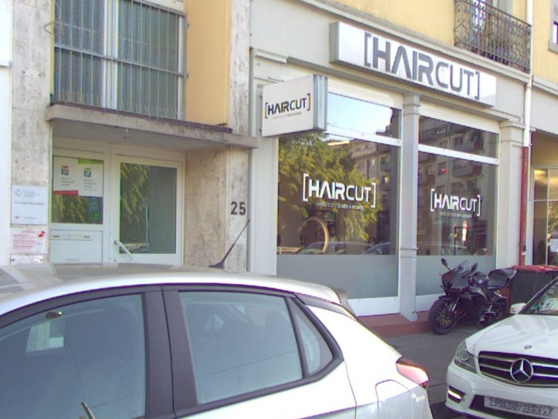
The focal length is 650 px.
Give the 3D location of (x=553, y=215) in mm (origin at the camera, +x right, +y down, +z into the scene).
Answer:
(7352, 165, 17757)

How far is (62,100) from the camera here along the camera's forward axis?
6.17 m

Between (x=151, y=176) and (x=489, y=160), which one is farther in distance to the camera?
(x=489, y=160)

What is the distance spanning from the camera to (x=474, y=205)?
1162 centimetres

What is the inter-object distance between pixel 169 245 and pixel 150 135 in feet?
5.73

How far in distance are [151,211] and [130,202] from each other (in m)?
0.75

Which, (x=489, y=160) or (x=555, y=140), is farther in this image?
(x=555, y=140)

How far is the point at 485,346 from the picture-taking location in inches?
216

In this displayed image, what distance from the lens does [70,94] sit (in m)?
7.23

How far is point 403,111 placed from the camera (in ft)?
33.8

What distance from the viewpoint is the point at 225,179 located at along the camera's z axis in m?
7.75

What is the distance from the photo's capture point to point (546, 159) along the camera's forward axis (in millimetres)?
15700

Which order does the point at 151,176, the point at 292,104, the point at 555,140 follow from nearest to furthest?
the point at 292,104 < the point at 151,176 < the point at 555,140

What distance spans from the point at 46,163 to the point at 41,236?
67 cm

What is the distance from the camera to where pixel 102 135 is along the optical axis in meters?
7.42

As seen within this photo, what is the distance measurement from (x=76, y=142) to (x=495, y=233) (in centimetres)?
815

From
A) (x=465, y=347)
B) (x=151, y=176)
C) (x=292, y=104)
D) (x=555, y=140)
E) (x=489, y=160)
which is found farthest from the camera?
(x=555, y=140)

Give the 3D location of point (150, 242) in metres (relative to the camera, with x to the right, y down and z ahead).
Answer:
(-1.78, 0.44, 8.95)

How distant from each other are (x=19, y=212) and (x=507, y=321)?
4.61 metres

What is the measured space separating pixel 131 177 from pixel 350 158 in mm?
7858

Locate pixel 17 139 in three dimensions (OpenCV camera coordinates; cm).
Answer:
(-243, -62, 604)

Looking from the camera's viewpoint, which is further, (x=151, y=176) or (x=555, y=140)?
(x=555, y=140)

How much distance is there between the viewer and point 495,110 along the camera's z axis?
11.9 m
